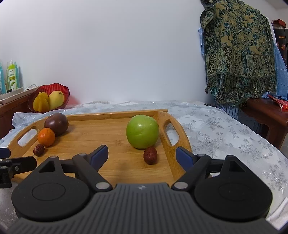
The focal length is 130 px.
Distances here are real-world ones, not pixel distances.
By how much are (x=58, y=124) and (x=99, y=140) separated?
110mm

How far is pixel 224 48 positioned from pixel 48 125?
2.414ft

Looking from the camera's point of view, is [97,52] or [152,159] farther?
[97,52]

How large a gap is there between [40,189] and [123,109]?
0.45m

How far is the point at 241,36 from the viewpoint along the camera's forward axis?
49.6 centimetres

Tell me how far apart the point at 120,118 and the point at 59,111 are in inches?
10.58

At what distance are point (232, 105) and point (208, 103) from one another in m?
0.18

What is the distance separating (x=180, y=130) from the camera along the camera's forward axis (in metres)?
0.23

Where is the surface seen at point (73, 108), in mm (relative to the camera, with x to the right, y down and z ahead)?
(-298, -30, 522)

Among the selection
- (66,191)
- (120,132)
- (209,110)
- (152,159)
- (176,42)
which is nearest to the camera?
(66,191)

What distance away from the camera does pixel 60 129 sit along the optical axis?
0.890 feet

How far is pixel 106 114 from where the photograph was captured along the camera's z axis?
361 millimetres

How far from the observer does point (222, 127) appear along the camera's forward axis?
0.32m

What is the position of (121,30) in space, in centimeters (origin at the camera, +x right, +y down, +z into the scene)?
(-10.6, -42.2, 56.7)

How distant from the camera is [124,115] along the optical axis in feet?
1.20

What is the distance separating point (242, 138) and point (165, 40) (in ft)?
1.86

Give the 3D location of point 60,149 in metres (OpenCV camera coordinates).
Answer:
(-0.169, 0.070, 0.231)

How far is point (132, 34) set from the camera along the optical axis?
22.76 inches

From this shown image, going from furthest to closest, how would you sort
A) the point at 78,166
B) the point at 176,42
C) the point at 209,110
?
the point at 176,42, the point at 209,110, the point at 78,166

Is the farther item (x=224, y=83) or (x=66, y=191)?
(x=224, y=83)

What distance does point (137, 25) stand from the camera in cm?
56.2

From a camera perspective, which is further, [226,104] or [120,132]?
[226,104]

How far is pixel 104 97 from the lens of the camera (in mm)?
686
